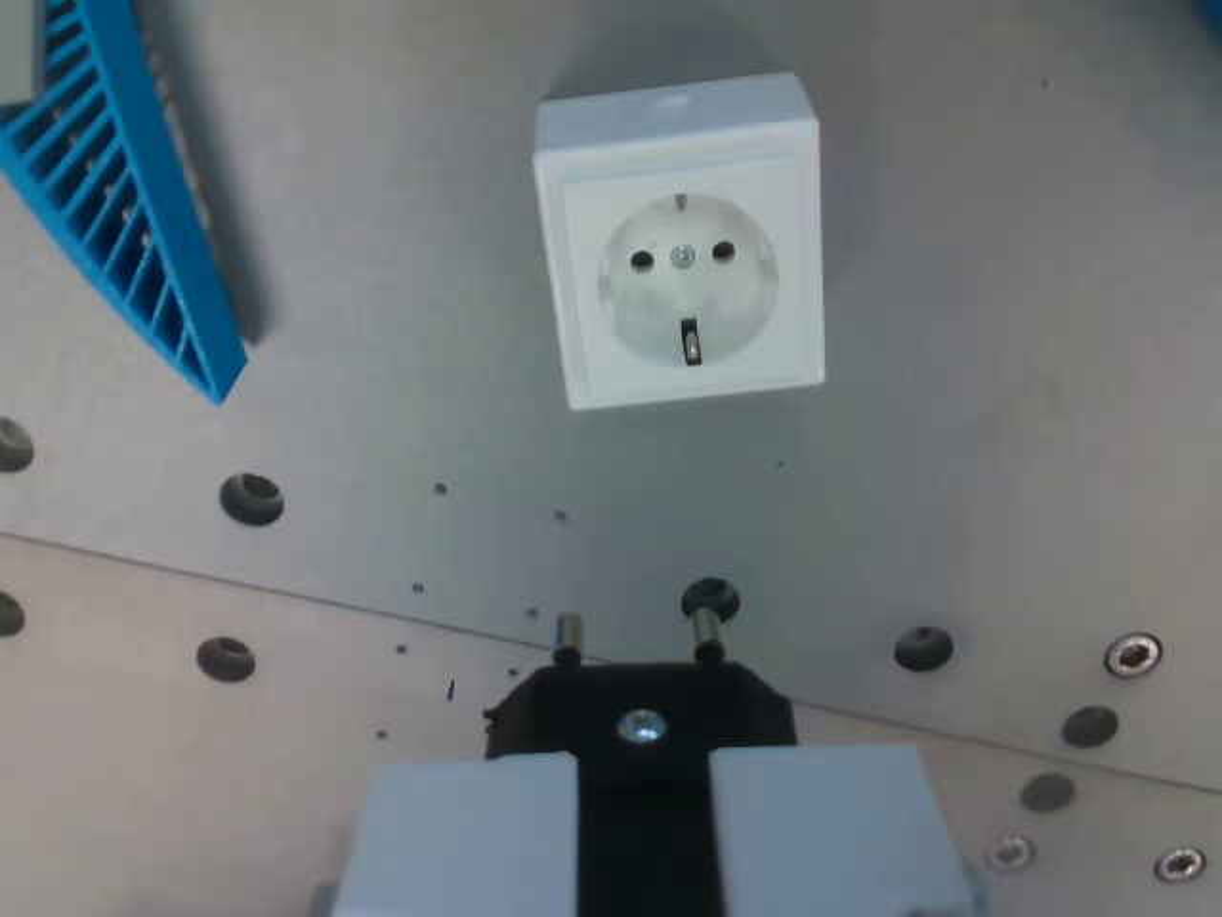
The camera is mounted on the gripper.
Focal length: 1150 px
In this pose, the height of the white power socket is 5.1 cm.
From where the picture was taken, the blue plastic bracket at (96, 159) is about 27.2 cm away.
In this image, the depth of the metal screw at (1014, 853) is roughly 41.2 cm.
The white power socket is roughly 5.9 cm across.
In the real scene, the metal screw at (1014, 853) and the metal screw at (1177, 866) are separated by 6.0 cm, point to point.
